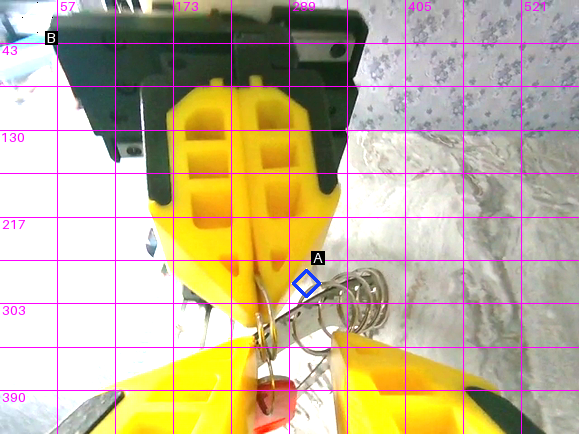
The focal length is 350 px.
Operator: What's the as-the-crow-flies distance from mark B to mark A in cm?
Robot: 99.5 cm
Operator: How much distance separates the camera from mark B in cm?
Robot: 89.1 cm
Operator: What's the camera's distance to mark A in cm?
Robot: 44.2 cm
